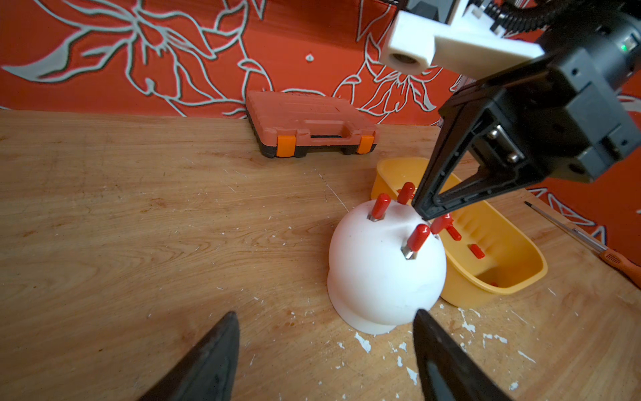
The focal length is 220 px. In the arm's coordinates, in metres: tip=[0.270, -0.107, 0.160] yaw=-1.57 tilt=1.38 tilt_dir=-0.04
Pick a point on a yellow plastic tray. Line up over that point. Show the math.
Yellow plastic tray: pixel (512, 265)
Spot straight below the gripper: below the picture
Gap right in the picture ≈ 0.307 m
Gap up in the picture ≈ 0.155 m
Picture right, in the arm's axes = (cos(yaw), sin(yaw)) = (cos(-1.57), sin(-1.57)) = (0.001, -1.000)
Picture up, in the arm's axes = (-sin(yaw), cos(yaw)) = (1.000, 0.001)
Move = gap right × picture right + gap up × picture up = 0.307 × (0.001, -1.000) + 0.155 × (1.000, 0.001) = (0.155, -0.307) m
Target = tip + move = (0.270, -0.107) + (0.155, -0.307) = (0.425, -0.414) m
Length of the move = √(0.155² + (-0.307)²) = 0.344 m
Lined up to begin with (within 0.02 m)? 0.344 ≥ 0.02, so no
